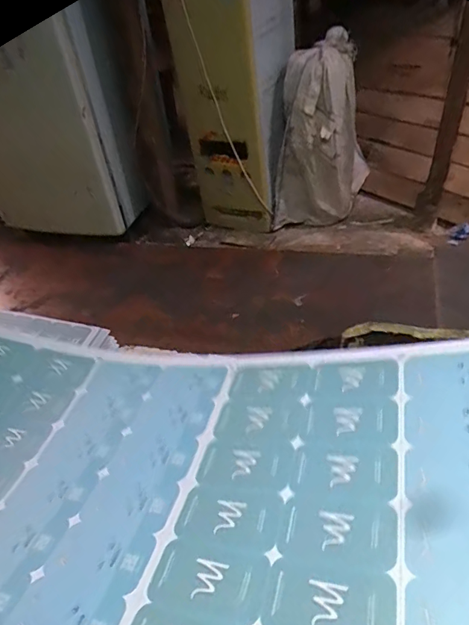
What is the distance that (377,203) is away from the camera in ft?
5.874

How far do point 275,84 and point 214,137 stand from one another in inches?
9.66

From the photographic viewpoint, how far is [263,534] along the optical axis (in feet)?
1.292

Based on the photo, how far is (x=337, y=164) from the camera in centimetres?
150.6

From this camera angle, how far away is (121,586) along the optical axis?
38.2 centimetres

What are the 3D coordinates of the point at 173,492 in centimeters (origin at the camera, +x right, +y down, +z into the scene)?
(-6.0, 17.5, 45.2)

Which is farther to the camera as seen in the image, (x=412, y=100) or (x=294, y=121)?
(x=412, y=100)

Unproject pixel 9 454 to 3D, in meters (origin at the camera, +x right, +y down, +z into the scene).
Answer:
(-0.267, 0.169, 0.550)

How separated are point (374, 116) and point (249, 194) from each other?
0.540 m

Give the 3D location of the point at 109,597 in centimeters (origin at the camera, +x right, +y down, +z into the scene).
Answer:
(-10.1, 23.0, 37.4)

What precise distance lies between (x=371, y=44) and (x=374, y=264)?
731 mm

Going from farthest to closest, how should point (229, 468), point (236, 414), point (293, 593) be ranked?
point (236, 414) > point (229, 468) > point (293, 593)

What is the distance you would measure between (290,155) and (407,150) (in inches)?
19.03

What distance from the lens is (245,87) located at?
140.2 cm

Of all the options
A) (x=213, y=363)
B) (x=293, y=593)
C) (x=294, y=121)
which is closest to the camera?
(x=293, y=593)

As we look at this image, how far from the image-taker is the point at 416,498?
1.234 feet

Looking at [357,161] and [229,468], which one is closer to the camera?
[229,468]

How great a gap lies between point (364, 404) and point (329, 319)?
826 millimetres

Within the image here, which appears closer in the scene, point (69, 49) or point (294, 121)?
point (69, 49)

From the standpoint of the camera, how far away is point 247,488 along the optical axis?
434mm

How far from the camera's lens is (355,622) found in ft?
1.063

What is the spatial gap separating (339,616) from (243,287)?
114.9 cm

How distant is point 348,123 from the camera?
147.6 cm
